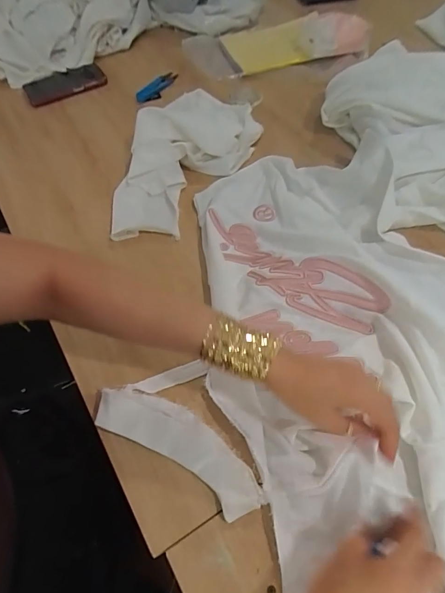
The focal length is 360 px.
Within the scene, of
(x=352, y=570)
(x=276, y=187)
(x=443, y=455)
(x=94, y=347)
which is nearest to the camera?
(x=352, y=570)

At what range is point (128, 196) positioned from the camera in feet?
1.986

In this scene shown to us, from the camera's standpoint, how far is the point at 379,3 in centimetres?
92.8

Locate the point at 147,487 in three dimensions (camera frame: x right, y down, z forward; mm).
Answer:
(-81, 206, 376)

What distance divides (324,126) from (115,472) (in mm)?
638

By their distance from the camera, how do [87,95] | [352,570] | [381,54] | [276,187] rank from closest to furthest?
[352,570] → [276,187] → [381,54] → [87,95]

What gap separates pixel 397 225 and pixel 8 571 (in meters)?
0.618

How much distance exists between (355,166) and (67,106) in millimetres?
617

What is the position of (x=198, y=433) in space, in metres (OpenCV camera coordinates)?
(-0.026, 0.154, 0.392)

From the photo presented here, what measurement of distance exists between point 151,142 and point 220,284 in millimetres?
287

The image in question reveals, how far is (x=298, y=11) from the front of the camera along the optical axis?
88.1cm

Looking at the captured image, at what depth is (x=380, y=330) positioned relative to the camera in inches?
17.41

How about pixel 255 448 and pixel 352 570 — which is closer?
pixel 352 570

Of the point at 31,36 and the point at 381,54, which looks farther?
the point at 31,36

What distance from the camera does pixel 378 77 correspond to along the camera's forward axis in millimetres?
607

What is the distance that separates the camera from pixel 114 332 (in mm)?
347

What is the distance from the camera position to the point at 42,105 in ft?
2.594

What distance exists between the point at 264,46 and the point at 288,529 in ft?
3.377

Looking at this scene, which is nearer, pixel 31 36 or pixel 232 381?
pixel 232 381

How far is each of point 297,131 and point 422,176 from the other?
24.3 cm

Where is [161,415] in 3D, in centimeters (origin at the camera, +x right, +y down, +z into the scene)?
(-6.9, 13.7, 40.5)

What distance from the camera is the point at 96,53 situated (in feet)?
2.951

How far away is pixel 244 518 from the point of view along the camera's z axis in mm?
347
